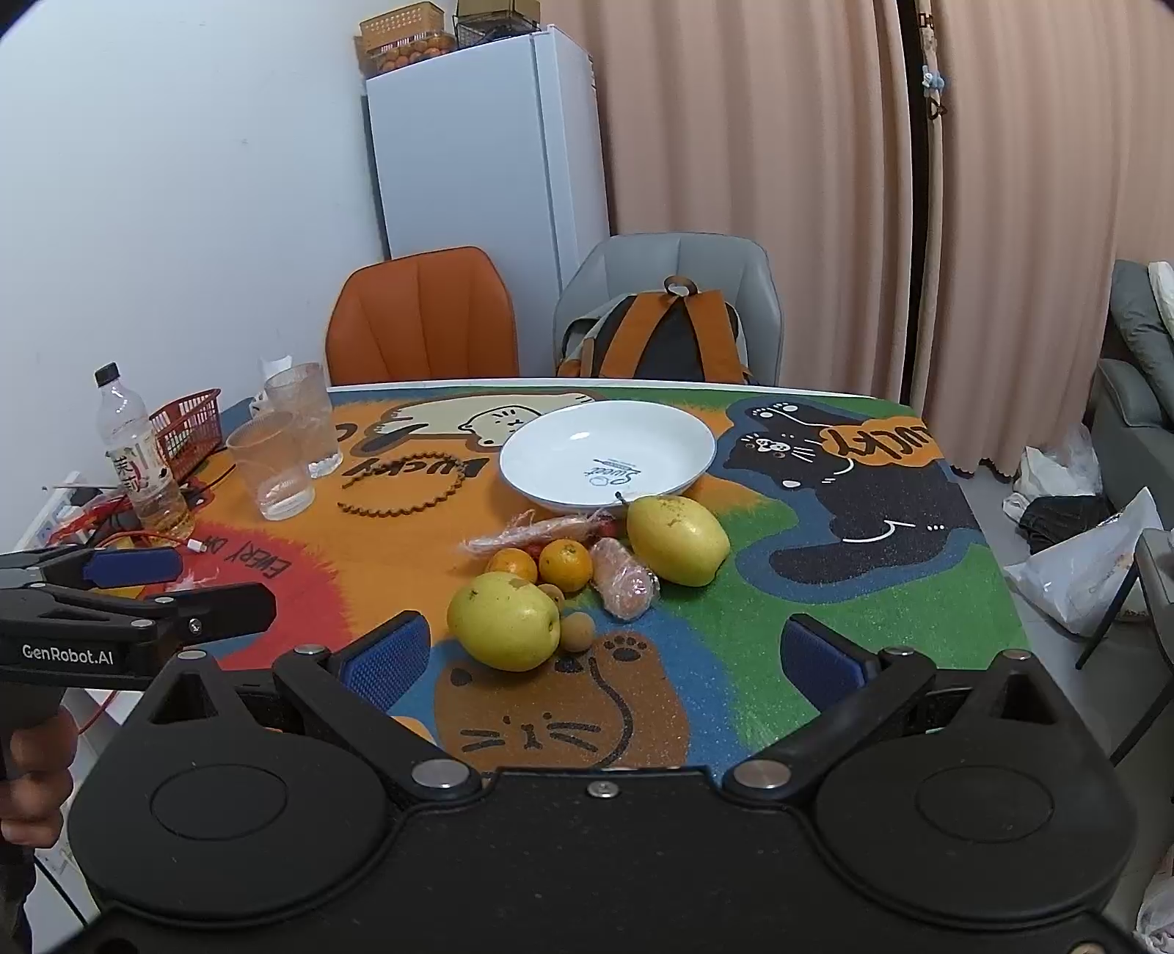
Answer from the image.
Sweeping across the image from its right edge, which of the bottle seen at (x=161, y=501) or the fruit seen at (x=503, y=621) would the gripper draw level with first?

the fruit

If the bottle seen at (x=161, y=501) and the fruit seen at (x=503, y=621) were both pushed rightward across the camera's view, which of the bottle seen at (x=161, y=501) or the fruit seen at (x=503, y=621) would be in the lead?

the fruit

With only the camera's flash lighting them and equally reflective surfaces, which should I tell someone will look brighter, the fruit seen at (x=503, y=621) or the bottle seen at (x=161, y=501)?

the fruit

